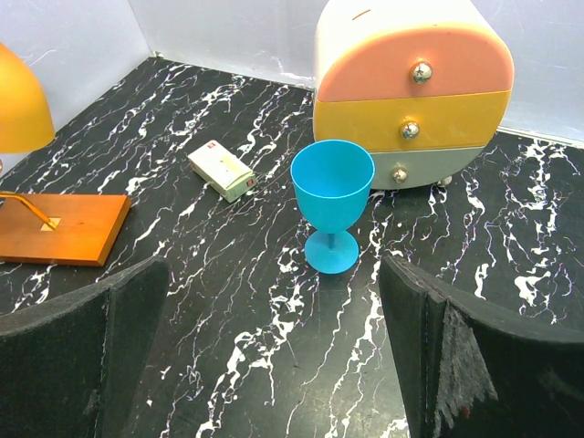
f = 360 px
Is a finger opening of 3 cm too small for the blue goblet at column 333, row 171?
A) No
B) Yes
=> B)
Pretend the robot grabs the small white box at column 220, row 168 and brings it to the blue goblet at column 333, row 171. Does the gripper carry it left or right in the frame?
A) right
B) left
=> A)
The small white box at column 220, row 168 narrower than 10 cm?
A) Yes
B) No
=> A)
